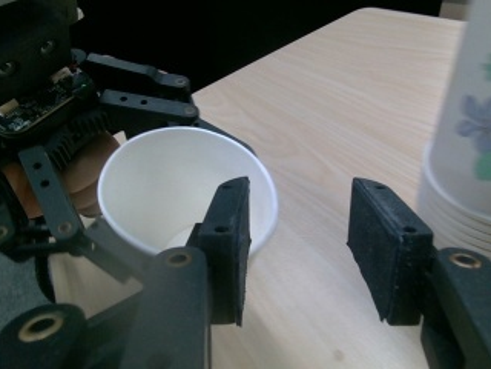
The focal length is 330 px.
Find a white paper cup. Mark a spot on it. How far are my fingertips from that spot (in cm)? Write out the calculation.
Where the fingertips would meet: at (297, 210), depth ≈ 11.2 cm
White paper cup: at (166, 169), depth ≈ 16.1 cm
Ahead = object depth - fingertip depth = 16.1 - 11.2 = 4.9 cm
Right of the fingertips ≈ -5.9 cm
Down from the fingertips ≈ -1.6 cm
Straight-line distance = √(ahead² + right² + down²) = √(4.9² + (-5.9)² + (-1.6)²) = 7.8 cm
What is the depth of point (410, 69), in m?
0.405
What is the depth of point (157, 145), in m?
0.155
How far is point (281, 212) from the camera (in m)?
0.291
